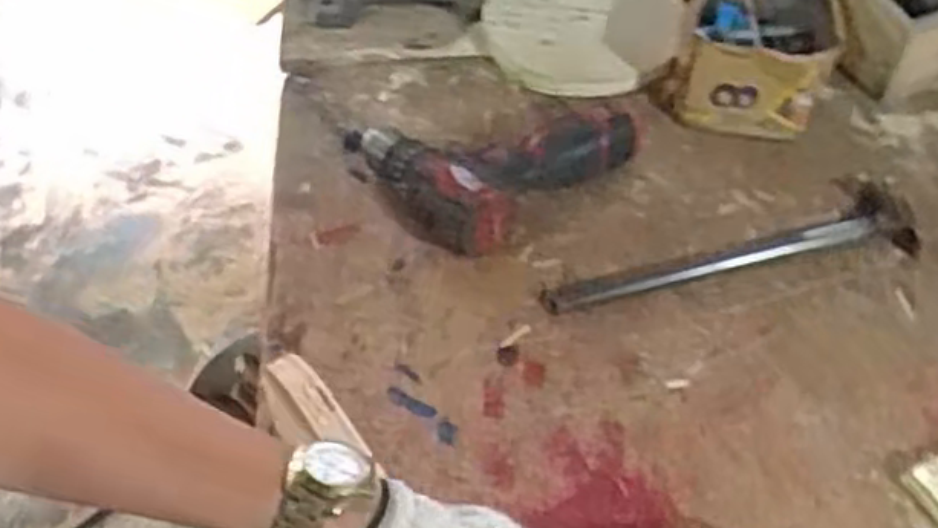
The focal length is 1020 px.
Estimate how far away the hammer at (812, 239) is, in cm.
79.3
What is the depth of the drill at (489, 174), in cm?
82.4
